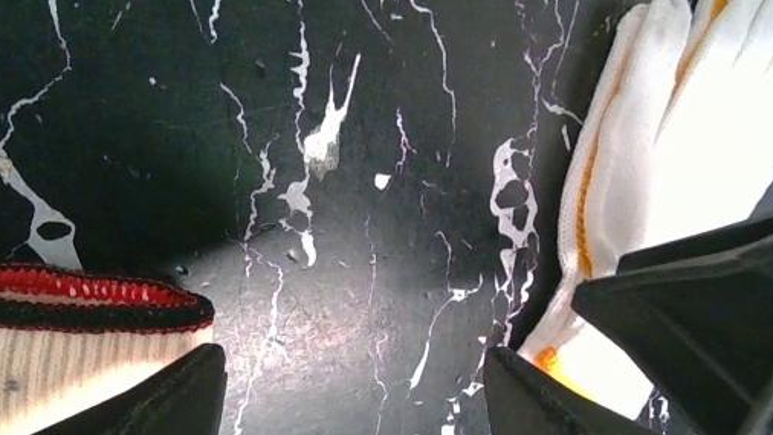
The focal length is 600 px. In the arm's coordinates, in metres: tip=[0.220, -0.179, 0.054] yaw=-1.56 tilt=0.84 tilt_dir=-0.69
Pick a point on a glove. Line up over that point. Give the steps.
Glove: at (695, 121)
Spot straight below the gripper: (272, 314)
Offset right in the picture: about 0.200 m
Offset up in the picture: about 0.058 m
Picture right, in the arm's axes = (cos(yaw), sin(yaw)) = (cos(-1.56), sin(-1.56)) = (0.011, -1.000)
Picture up, in the arm's axes = (-sin(yaw), cos(yaw)) = (1.000, 0.011)
Move = offset right * picture right + offset up * picture up = 0.200 * (0.011, -1.000) + 0.058 * (1.000, 0.011) = (0.060, -0.199) m
Target = tip + move = (0.220, -0.179) + (0.060, -0.199) = (0.280, -0.378) m
Distance to move = sqrt(0.060^2 + (-0.199)^2) = 0.208 m
Lined up before the move (within 0.02 m)? 0.208 >= 0.02, so no
